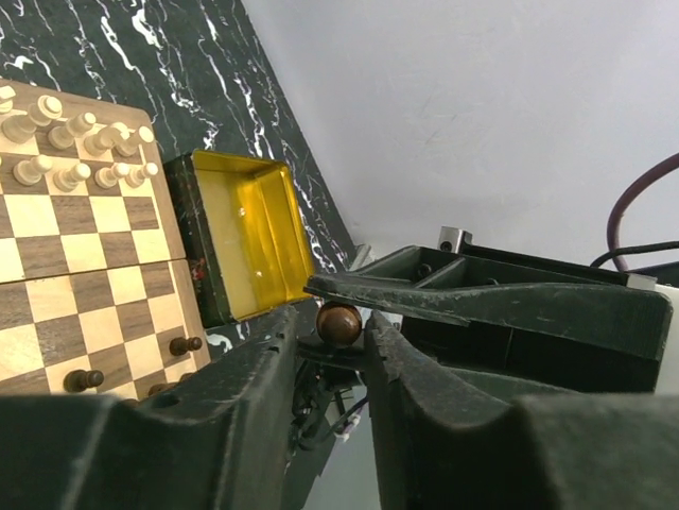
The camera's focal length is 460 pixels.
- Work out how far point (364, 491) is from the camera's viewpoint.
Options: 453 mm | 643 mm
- 643 mm
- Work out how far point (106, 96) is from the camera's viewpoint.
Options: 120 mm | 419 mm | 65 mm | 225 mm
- 419 mm
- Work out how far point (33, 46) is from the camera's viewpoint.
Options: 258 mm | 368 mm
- 368 mm
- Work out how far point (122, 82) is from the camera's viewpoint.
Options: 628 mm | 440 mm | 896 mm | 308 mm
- 440 mm
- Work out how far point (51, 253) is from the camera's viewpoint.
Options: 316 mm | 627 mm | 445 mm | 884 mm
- 316 mm
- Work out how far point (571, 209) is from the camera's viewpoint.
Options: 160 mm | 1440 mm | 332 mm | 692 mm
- 692 mm
